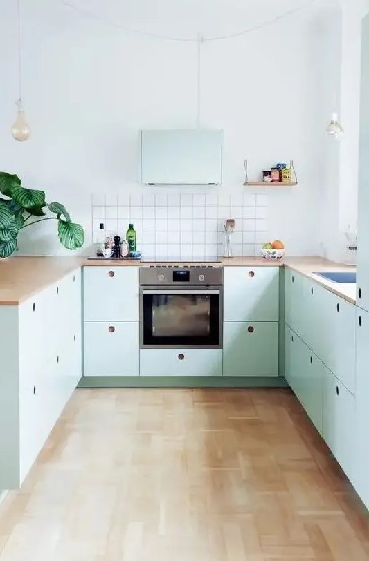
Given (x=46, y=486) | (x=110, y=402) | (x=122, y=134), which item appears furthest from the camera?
(x=122, y=134)

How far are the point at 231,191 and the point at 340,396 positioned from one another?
7.84ft

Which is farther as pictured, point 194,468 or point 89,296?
point 89,296

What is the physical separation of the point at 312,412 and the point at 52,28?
10.9 ft

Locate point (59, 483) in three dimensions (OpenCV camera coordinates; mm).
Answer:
(-555, 907, 2629)

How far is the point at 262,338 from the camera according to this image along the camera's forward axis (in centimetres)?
407

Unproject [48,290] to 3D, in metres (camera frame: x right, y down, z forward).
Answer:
(-0.66, 0.05, 2.85)

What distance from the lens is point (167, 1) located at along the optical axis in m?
4.12

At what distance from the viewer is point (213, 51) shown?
4465mm

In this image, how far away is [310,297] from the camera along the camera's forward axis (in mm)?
3184

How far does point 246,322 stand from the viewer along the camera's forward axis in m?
4.06

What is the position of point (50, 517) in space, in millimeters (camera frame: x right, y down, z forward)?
(-527, 936, 2332)

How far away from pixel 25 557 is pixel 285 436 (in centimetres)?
160

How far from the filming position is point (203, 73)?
14.7 feet

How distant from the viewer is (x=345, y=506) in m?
2.43

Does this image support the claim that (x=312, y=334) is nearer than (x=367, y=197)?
No

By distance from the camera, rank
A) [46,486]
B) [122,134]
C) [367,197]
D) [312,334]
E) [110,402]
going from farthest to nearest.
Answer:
[122,134], [110,402], [312,334], [46,486], [367,197]

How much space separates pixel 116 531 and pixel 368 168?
1.64m

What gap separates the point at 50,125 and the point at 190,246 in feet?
4.63

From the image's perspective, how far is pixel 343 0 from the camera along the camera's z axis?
406cm

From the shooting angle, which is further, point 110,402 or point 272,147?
point 272,147

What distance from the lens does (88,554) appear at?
6.79 ft

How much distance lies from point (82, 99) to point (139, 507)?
315 centimetres
